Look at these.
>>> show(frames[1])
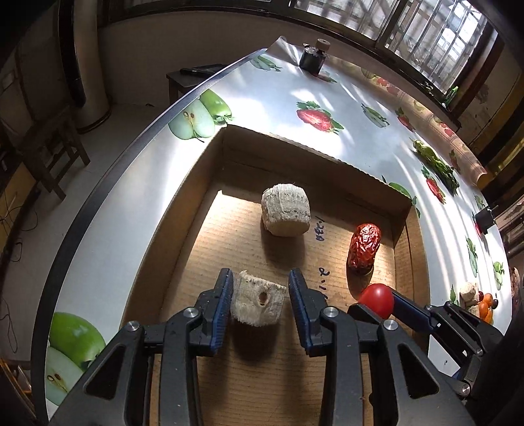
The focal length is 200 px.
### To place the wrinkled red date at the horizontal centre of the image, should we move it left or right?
left

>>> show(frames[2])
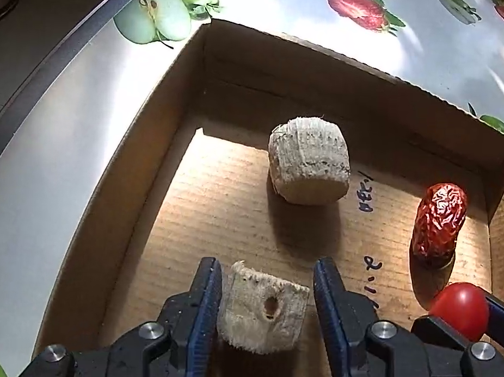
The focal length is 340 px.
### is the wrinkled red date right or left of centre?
right

